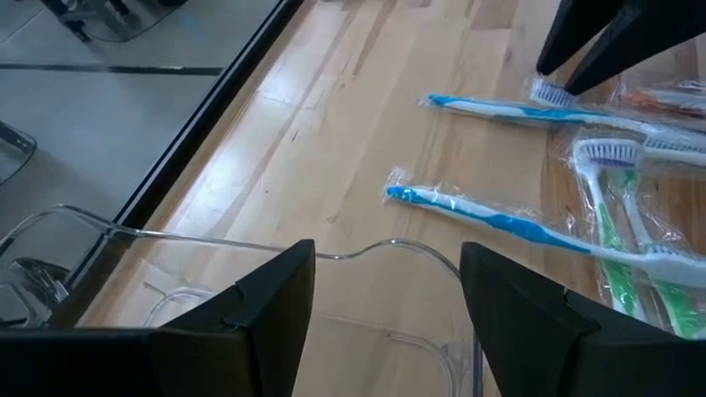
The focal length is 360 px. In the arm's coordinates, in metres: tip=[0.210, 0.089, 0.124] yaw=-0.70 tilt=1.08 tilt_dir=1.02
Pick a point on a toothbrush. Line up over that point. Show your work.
Toothbrush: pixel (675, 266)
Going straight down, the gripper lands at: (432, 370)
Gap right in the image ≈ 0.122 m
Gap up in the image ≈ 0.028 m
Image right, in the arm's axes = (cos(yaw), sin(yaw)) = (cos(-0.70), sin(-0.70)) = (0.765, -0.644)
Image up, in the arm's axes = (-sin(yaw), cos(yaw)) = (0.644, 0.765)
Move = gap right × image right + gap up × image up = 0.122 × (0.765, -0.644) + 0.028 × (0.644, 0.765) = (0.111, -0.057) m
New position = tip + move = (0.210, 0.089) + (0.111, -0.057) = (0.321, 0.032) m
Length of the move = √(0.111² + (-0.057)²) = 0.125 m
Lined up before moving (within 0.02 m)? 0.125 ≥ 0.02, so no
